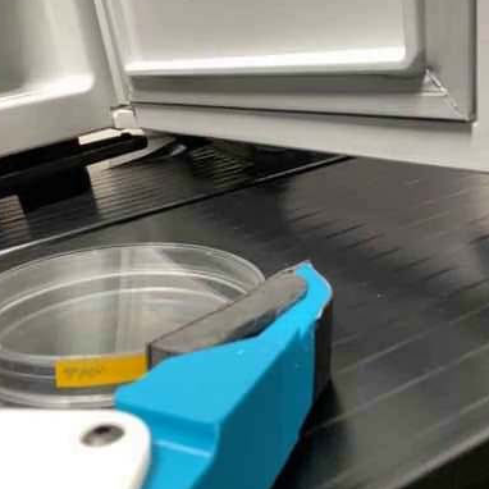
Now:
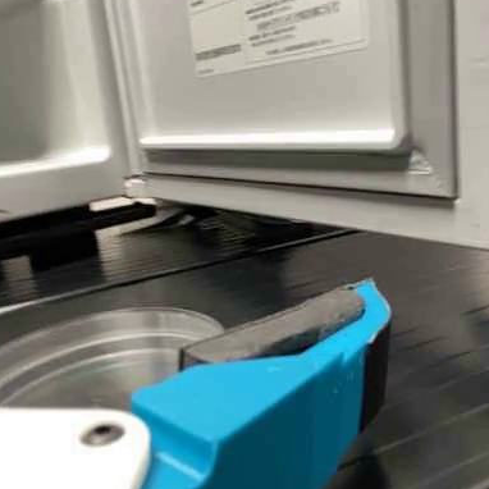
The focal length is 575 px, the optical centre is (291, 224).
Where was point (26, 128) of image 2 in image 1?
[1, 58]
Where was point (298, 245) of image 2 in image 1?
[300, 172]
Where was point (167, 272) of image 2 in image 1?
[163, 207]
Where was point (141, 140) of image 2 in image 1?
[125, 66]
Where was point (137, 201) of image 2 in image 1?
[126, 133]
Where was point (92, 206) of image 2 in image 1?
[81, 140]
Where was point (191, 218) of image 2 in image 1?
[184, 147]
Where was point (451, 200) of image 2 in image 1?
[468, 123]
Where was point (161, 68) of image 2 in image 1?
out of view
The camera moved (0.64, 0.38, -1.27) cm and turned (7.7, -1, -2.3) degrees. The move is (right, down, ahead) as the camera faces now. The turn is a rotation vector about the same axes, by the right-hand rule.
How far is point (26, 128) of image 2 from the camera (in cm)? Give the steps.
In image 1: (1, 58)
Lens distortion: small
With the camera's turn undone = (1, 58) rotated by (-7.7, 1, 2.3) degrees = (27, 129)
Disparity in x = 27 - 26 = 1 px, too small to triangulate
Depth by eye ≈ 55.6 cm
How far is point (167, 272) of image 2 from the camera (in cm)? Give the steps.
In image 1: (163, 207)
Lens distortion: small
With the camera's turn undone = (163, 207) rotated by (-7.7, 1, 2.3) degrees = (172, 279)
Disparity in y = 279 - 272 = 7 px, too small to triangulate
Depth by eye ≈ 37.9 cm
